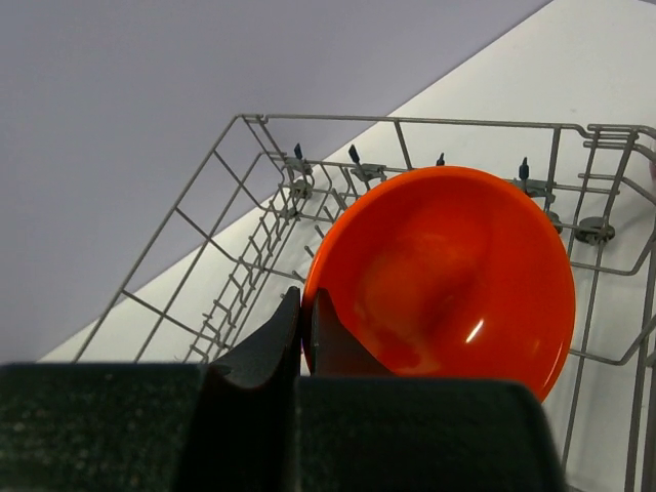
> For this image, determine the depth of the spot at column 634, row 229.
Approx. 0.415 m
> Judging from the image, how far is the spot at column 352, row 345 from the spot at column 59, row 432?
Approx. 0.066 m
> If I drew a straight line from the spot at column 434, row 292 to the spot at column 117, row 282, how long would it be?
Approx. 0.571 m
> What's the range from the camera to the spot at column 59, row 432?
Approx. 0.031 m
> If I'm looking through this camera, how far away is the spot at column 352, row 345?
Approx. 0.091 m
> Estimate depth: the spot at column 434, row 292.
Approx. 0.194 m
